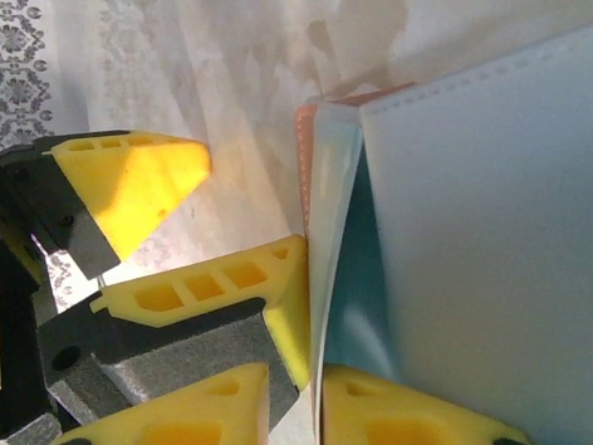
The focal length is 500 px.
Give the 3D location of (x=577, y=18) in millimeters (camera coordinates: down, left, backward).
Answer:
(-30, -41, -72)

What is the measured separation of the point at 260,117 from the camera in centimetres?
16.9

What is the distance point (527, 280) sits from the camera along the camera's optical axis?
71 mm

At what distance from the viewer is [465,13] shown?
89 mm

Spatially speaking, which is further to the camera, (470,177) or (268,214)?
(268,214)

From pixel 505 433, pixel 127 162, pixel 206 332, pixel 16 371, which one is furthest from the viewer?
pixel 127 162

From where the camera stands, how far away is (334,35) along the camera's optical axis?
0.408ft

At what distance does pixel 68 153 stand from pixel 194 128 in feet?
0.20

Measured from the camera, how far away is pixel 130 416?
0.07 m

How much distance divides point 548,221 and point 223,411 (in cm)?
5.3

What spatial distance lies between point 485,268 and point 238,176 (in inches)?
5.14

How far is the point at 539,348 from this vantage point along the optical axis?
0.07m

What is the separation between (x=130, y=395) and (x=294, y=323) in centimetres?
4.1

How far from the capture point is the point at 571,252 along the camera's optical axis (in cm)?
6.6

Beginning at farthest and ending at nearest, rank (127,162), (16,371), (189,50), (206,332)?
(189,50), (127,162), (16,371), (206,332)

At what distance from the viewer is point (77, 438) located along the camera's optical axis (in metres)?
0.07

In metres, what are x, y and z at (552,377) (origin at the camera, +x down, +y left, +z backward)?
(0.021, -0.035, -0.068)

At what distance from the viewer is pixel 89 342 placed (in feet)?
0.35

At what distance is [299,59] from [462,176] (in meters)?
0.08

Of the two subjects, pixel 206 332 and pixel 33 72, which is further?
pixel 33 72

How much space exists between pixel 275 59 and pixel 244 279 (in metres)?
0.07

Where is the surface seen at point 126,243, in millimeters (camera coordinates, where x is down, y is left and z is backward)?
(9, 74, -215)

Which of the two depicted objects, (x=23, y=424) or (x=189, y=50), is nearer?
(x=23, y=424)
